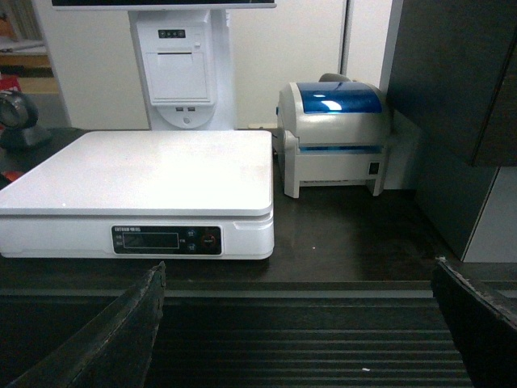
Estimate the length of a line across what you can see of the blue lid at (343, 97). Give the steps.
Actual span ≈ 12.2 cm
Opposite edges: (301, 97), (377, 97)
Apparent span = 377 − 301 = 76 px
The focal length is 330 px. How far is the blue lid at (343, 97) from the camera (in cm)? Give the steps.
Depth = focal length × actual span / apparent span = 330 × 12.2 / 76 = 53.0 cm
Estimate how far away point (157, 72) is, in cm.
59.8
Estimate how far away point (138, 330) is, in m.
0.082
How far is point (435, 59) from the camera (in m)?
0.362
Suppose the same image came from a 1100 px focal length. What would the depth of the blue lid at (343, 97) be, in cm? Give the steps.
Depth = focal length × actual span / apparent span = 1100 × 12.2 / 76 = 176.6 cm
